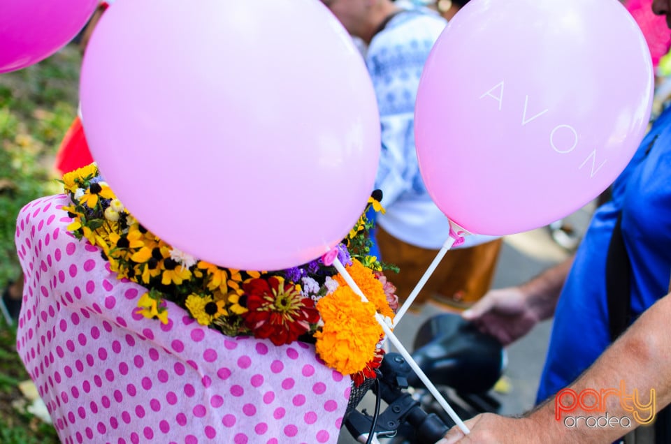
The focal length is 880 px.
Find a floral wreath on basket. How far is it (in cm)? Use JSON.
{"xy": [245, 292], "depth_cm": 87.8}
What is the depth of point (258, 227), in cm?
79.4
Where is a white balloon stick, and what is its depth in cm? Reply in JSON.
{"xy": [403, 350], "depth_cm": 93.6}
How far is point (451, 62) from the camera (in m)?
0.914
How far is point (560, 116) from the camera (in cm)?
88.3
